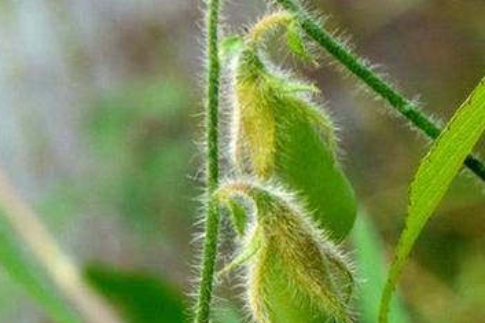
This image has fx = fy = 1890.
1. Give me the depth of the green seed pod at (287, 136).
About 247 millimetres
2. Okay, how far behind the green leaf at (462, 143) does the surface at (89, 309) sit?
About 214 millimetres
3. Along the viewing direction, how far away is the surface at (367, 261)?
About 433 millimetres
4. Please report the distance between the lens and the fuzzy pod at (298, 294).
About 240 millimetres
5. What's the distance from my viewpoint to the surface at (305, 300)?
About 240 millimetres
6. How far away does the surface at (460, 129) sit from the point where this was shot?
About 225 millimetres
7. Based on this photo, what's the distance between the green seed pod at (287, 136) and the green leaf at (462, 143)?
About 29 millimetres
